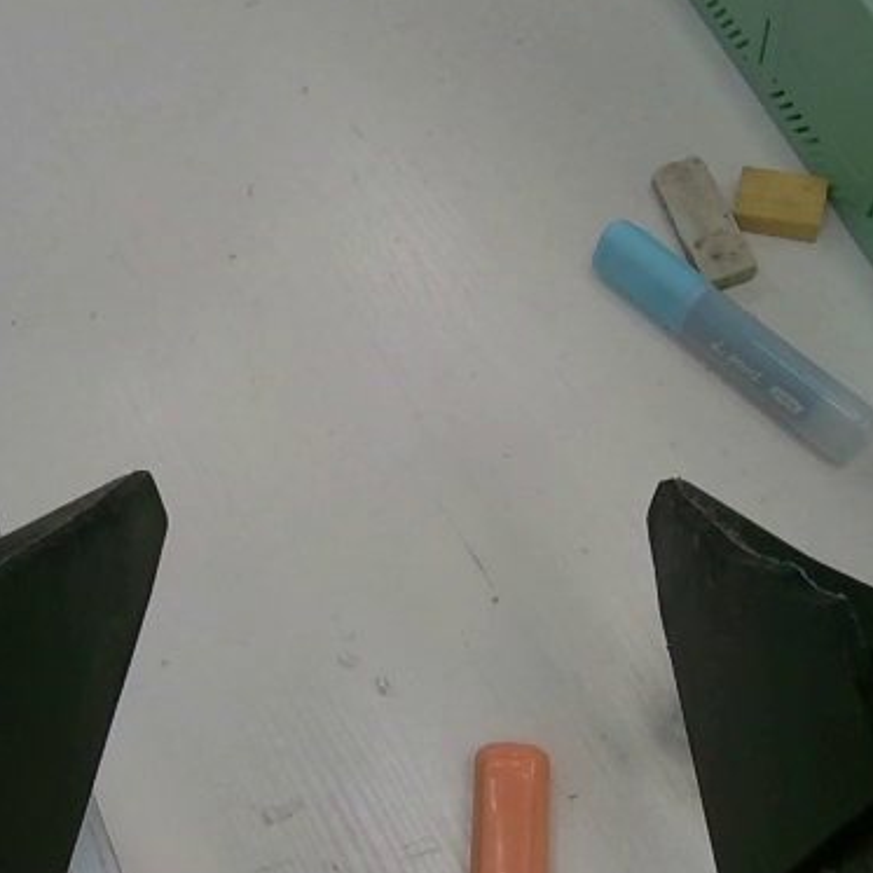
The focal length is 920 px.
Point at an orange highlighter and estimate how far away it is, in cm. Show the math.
Location: (513, 773)
Endpoints: (473, 844), (548, 844)
Span in the image = 548 - 473 = 75 px
Actual span ~ 2.2 cm
Distance = focal length * actual span / span in the image = 920 * 2.2 / 75 = 27.0 cm
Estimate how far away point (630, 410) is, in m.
0.333
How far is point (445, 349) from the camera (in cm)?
35.6
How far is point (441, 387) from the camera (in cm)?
35.0
